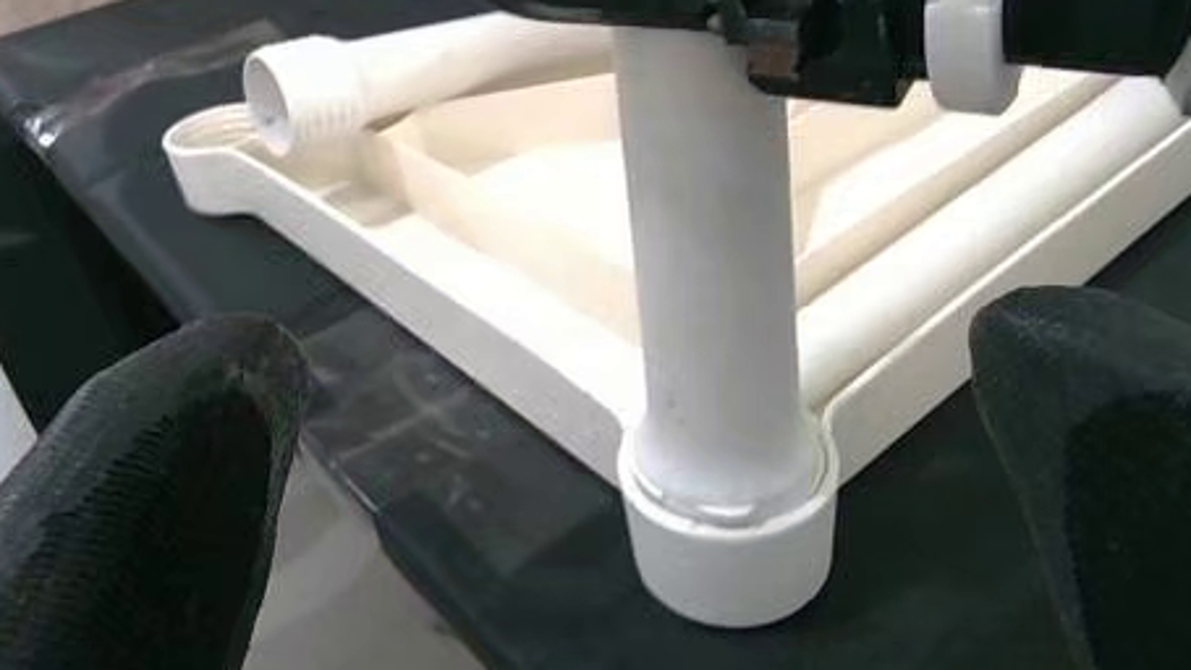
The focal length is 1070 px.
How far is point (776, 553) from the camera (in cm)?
25.0
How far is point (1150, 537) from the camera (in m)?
0.075
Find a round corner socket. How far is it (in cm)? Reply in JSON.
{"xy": [723, 577], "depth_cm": 25.4}
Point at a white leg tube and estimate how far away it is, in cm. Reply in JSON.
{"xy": [728, 469], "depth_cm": 24.7}
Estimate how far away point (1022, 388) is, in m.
0.091
